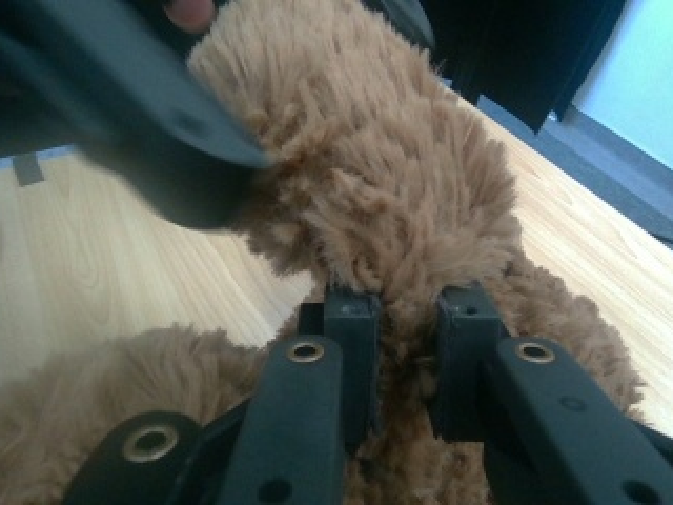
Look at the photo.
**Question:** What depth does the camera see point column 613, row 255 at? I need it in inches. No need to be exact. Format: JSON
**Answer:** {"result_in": 17}

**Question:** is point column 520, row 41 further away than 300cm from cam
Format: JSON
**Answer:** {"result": false}

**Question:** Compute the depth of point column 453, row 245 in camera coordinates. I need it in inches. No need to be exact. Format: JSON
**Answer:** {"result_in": 4}

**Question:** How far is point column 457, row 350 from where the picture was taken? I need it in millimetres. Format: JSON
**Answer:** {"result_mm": 77}

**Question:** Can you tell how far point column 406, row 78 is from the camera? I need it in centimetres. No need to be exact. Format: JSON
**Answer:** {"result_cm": 10}

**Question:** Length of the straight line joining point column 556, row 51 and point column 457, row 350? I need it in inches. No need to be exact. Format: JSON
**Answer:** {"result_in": 66}

